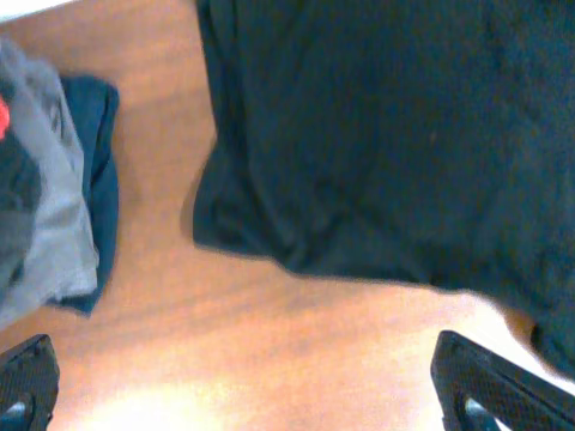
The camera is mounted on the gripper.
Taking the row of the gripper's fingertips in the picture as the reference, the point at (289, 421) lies below it.
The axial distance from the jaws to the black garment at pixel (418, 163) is 33.8 centimetres.
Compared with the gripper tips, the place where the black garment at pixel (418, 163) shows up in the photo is higher.
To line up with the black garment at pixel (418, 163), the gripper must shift right.
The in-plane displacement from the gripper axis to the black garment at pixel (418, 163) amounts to 18.7 centimetres right and 6.3 centimetres down.
